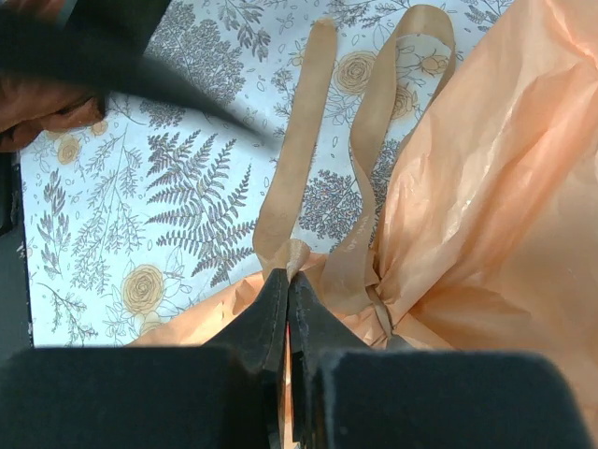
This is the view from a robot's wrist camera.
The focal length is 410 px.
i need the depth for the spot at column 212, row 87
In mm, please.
352 mm
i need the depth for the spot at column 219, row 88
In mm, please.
349 mm
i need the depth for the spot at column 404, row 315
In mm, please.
209 mm
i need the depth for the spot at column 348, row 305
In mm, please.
211 mm
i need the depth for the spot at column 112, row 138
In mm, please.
372 mm
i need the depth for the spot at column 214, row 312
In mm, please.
232 mm
